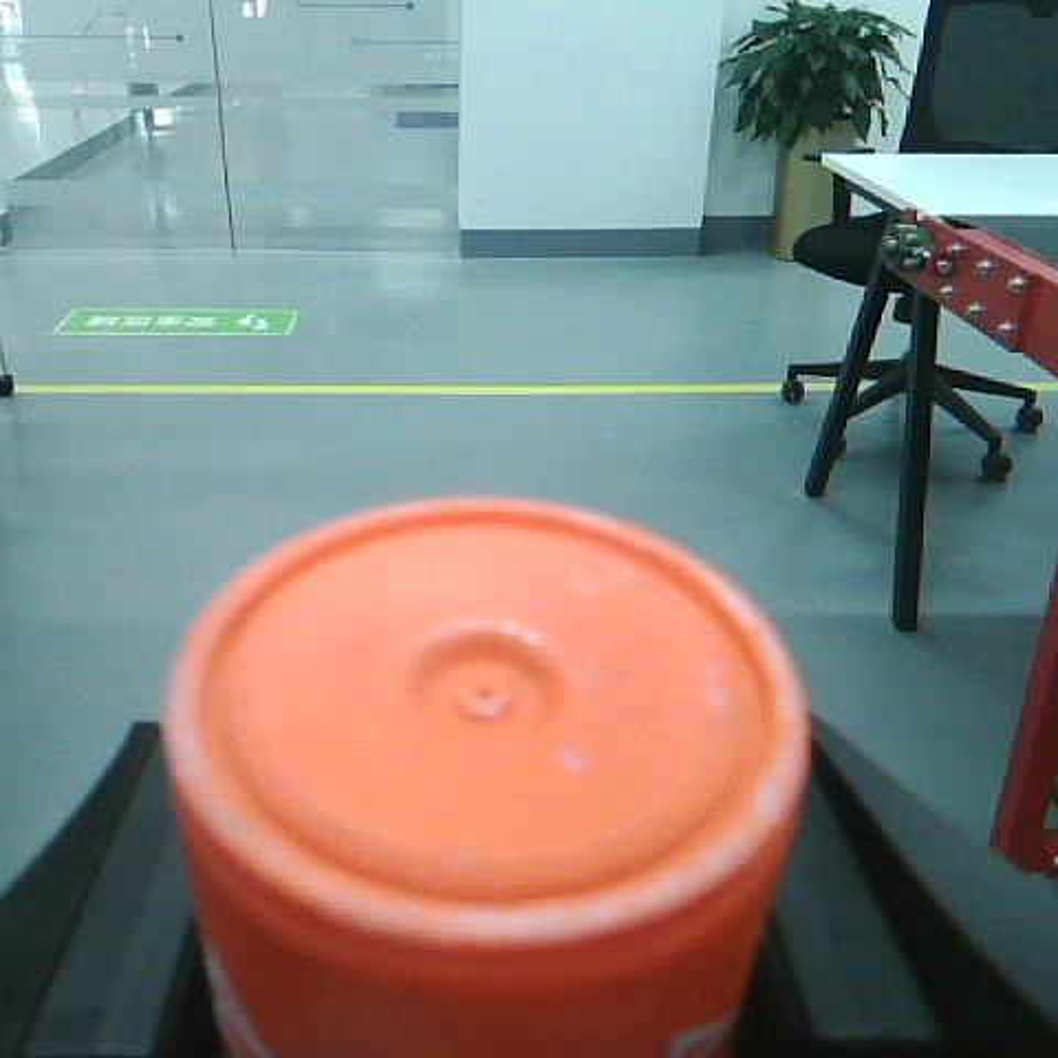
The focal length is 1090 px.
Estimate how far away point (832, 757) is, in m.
0.096
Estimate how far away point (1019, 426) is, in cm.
276.5
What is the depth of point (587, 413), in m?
2.915
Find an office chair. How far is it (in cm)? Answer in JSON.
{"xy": [990, 87], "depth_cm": 272.1}
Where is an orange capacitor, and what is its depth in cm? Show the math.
Location: (486, 726)
Edges: (170, 778), (807, 778)
Size in the image = 807 - 170 = 637 px
Physical size ≈ 4.4 cm
Distance from the camera = focal length * physical size / size in the image = 1090 * 4.4 / 637 = 7.5 cm
